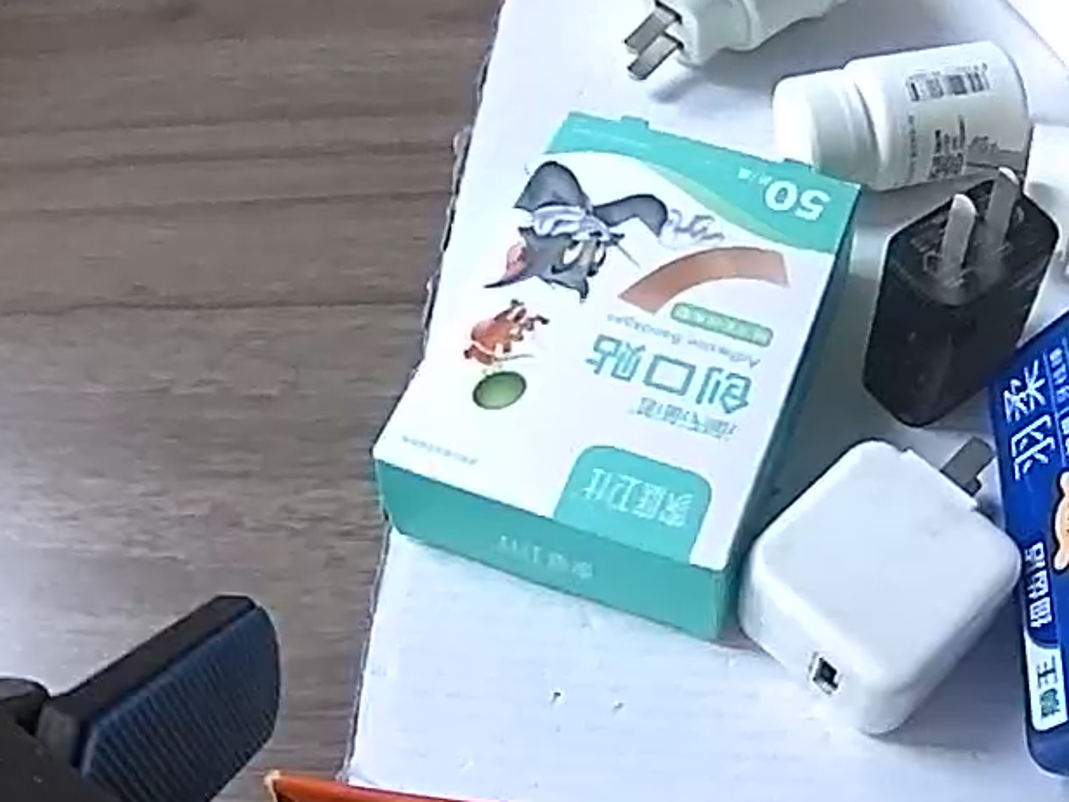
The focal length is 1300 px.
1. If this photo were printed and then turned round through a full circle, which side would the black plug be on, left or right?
Right.
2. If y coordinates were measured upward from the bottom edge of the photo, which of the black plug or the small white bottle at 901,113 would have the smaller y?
The black plug.
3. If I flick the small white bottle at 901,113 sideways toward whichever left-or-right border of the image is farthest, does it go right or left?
Left.
